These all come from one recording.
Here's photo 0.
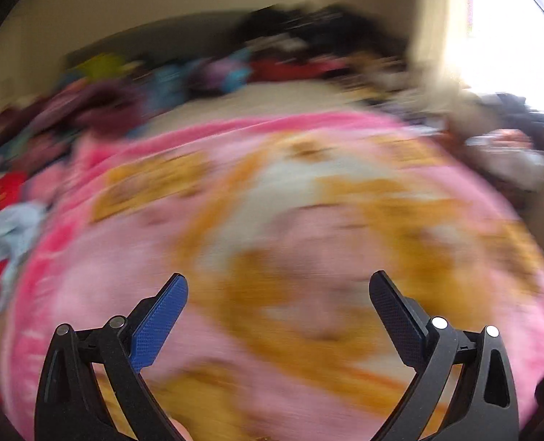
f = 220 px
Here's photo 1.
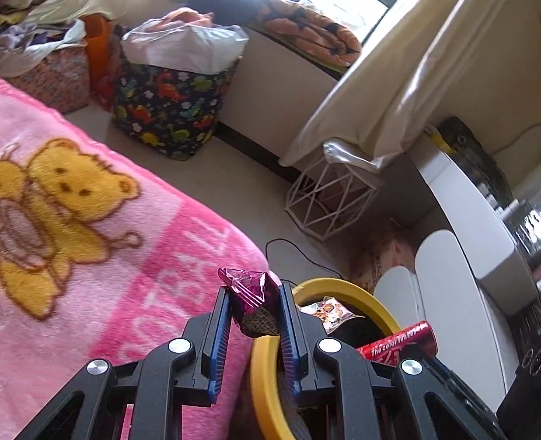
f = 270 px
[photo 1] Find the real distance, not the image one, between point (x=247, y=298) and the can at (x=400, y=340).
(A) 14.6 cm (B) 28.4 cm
A
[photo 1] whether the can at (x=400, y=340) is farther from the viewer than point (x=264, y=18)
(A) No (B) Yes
A
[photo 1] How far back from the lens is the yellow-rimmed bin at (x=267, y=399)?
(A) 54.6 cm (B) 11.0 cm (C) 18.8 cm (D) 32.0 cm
C
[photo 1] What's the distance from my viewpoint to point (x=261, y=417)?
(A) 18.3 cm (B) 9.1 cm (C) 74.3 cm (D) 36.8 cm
A
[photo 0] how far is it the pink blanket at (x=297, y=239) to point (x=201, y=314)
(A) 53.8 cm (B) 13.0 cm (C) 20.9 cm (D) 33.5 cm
B
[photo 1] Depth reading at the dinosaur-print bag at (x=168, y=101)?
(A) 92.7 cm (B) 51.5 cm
A
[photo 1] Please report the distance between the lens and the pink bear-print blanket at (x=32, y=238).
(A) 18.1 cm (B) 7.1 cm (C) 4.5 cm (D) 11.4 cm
A
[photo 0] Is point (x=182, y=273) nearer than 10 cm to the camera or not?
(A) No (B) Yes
A
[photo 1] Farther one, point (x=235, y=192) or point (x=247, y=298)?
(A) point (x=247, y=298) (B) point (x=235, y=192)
B
